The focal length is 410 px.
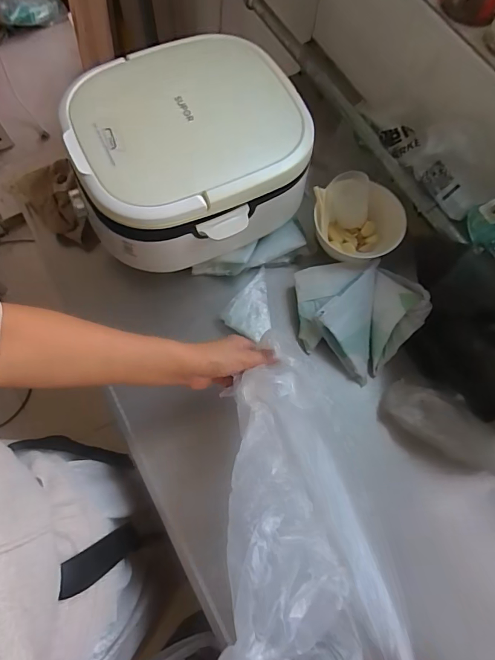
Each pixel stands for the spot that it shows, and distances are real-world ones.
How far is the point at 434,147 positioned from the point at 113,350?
1.595 ft

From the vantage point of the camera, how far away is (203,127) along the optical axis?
0.543 meters

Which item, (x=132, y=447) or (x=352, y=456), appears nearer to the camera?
(x=352, y=456)

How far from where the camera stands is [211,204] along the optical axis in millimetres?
515

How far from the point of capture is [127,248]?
556 mm

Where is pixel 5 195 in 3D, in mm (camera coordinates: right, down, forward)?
(-980, -532, 1612)

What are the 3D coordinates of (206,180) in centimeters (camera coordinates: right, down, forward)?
(-5.4, -18.3, 51.2)

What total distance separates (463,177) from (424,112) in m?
0.122

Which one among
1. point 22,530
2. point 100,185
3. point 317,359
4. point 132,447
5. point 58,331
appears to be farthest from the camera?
point 317,359

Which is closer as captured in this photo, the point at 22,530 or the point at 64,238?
the point at 22,530

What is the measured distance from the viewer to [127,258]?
0.581m

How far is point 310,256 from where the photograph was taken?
26.06 inches

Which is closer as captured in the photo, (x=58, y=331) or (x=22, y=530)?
(x=22, y=530)

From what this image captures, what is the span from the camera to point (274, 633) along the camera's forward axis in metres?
0.318

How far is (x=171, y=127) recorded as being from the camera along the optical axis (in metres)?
0.538

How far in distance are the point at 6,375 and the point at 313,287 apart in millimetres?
431

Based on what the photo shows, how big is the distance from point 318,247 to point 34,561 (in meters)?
0.553

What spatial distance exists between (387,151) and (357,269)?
170 millimetres

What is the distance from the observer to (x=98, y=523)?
0.423 metres

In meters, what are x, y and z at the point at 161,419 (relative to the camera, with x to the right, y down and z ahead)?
(-0.145, 0.150, 0.656)

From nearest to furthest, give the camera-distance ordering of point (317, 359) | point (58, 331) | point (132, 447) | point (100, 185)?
point (58, 331)
point (100, 185)
point (132, 447)
point (317, 359)

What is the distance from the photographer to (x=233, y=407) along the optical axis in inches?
25.75

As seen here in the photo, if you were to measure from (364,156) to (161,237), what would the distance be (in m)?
0.388
